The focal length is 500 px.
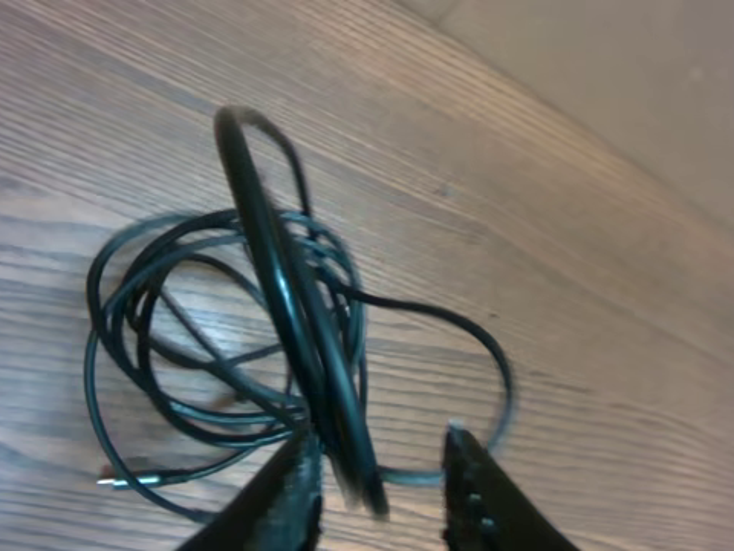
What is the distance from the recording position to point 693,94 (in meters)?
0.42

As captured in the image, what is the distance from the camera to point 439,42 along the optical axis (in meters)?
0.42

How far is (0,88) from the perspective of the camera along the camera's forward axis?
0.28m

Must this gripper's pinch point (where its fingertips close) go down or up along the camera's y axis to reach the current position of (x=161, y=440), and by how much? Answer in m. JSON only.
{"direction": "down", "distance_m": 0.057}

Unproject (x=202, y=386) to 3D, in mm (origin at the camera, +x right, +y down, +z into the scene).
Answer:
(-95, 65, 294)

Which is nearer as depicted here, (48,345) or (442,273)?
(48,345)

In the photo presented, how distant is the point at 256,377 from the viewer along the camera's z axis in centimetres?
30.8

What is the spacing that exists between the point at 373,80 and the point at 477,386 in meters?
0.25

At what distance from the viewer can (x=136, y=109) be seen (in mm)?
304

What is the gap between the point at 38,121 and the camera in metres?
0.28

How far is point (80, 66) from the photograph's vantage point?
0.29 m

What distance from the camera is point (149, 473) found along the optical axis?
0.27m

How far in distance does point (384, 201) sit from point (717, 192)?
1.380ft

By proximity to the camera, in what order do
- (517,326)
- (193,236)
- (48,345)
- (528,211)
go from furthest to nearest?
(528,211), (517,326), (193,236), (48,345)

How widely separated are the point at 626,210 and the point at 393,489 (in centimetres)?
37.0

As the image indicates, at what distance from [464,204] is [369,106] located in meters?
0.11

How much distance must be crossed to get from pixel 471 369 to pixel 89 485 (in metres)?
0.26

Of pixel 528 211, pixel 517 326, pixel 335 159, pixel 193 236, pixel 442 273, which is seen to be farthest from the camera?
pixel 528 211

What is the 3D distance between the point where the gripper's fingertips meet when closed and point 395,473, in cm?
26.2

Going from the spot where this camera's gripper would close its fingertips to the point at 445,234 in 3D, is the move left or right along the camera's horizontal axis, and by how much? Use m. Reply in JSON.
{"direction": "right", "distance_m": 0.059}

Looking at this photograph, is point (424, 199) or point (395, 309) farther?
point (424, 199)

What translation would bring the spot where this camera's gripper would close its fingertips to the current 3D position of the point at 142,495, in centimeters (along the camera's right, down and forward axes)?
(-12.2, 8.3, 17.3)

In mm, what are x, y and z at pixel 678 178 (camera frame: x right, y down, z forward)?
(347, -108, 533)

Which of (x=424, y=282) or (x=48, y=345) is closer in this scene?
(x=48, y=345)

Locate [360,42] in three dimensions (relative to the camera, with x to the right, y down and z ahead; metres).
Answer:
(-0.005, -0.182, 0.387)

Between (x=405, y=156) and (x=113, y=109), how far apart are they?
20.1cm

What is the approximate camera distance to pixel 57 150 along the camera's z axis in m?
0.28
